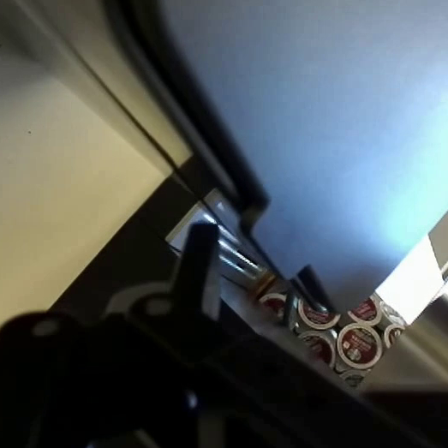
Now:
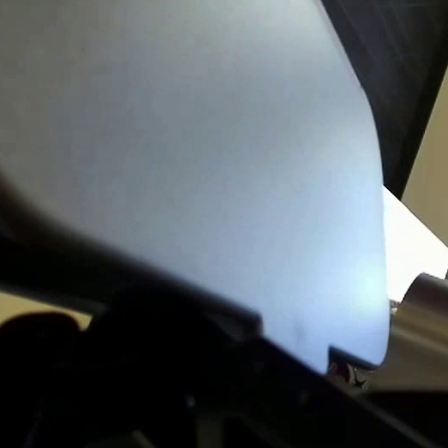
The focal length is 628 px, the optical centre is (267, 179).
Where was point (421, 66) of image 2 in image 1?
out of view
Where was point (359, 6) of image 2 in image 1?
hidden
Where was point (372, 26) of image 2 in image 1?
hidden
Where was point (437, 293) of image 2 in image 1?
out of view
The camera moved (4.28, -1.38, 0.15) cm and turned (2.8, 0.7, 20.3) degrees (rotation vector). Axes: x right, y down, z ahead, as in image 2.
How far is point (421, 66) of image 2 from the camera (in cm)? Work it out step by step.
Match in image 1: out of view, so can't triangulate
Estimated depth ~ 383.7 cm
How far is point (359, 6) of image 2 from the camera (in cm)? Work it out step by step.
Match in image 1: hidden, so can't triangulate
Estimated depth ~ 282.8 cm
